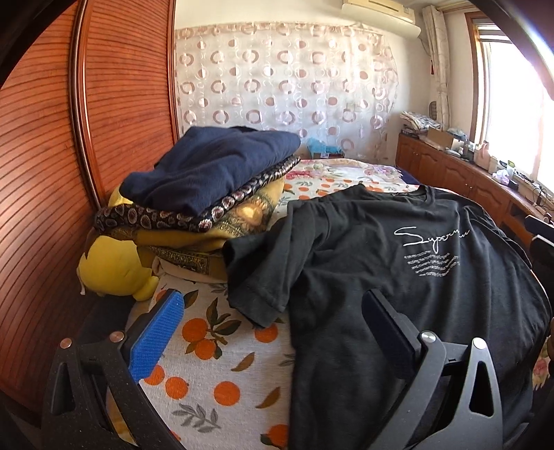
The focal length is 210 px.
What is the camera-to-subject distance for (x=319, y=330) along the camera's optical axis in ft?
0.528

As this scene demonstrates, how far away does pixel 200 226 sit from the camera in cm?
17.5

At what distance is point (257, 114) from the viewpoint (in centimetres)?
186.3

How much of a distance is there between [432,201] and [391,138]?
210.3 centimetres

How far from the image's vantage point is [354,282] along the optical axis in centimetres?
19.9

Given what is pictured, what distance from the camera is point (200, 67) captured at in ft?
5.022

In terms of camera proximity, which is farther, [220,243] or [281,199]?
[281,199]

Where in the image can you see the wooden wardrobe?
(69, 138)

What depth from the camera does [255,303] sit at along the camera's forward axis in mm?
145

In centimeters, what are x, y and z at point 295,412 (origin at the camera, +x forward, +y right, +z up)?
(10.8, 1.6, -12.5)

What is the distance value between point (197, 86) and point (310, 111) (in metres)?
1.169

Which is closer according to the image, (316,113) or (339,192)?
(339,192)

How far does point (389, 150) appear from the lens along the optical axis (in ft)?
6.652

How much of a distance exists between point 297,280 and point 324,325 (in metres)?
0.054

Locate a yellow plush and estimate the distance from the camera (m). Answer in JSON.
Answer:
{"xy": [114, 263], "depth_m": 0.385}

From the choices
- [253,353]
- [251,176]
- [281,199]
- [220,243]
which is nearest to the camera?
[253,353]

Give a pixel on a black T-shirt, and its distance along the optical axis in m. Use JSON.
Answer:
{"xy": [398, 263], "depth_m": 0.232}

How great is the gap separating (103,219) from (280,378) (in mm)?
257

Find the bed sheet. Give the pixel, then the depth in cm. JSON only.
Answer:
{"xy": [214, 363], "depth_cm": 14.5}

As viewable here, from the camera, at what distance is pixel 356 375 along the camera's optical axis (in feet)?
0.412

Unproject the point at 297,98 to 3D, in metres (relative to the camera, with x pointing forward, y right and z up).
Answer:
(1.789, 0.247, 1.317)

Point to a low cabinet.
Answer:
[467, 176]
